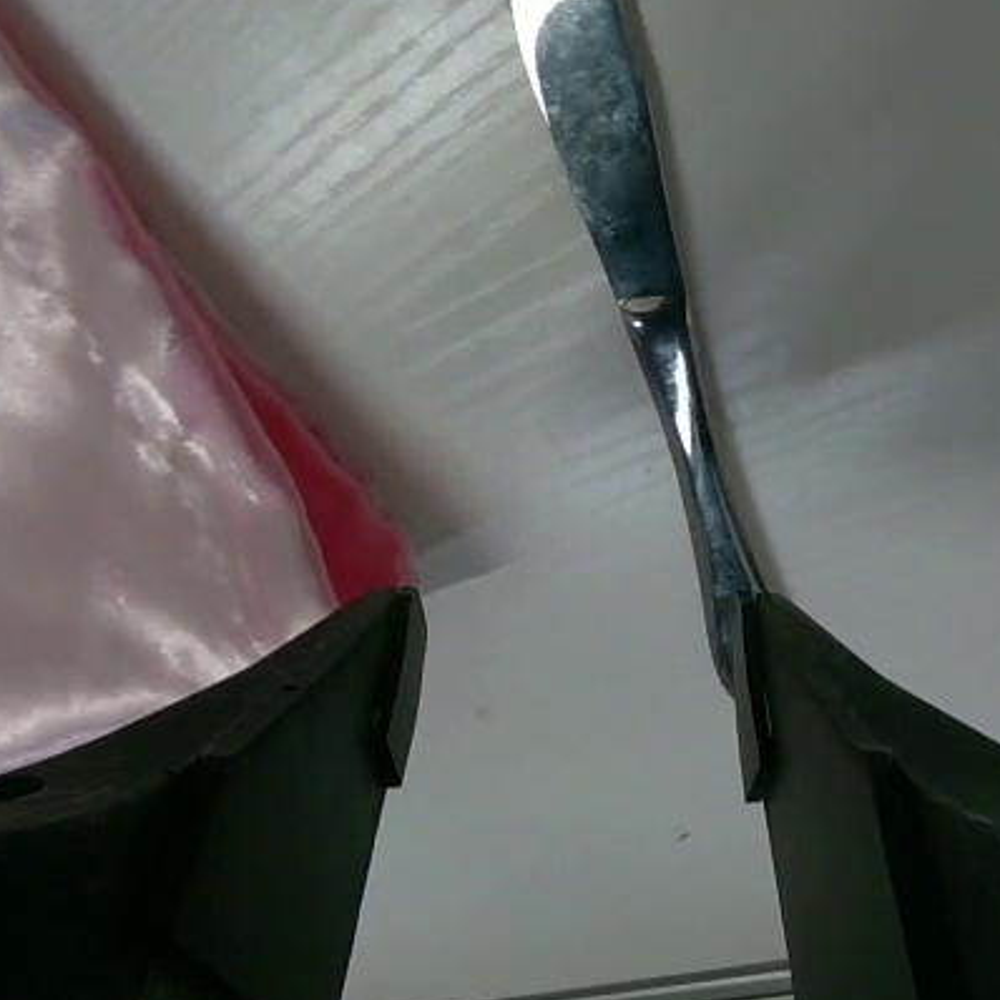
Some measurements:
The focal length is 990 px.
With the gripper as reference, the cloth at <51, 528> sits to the left.
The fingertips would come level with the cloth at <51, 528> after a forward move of 2.0 in.
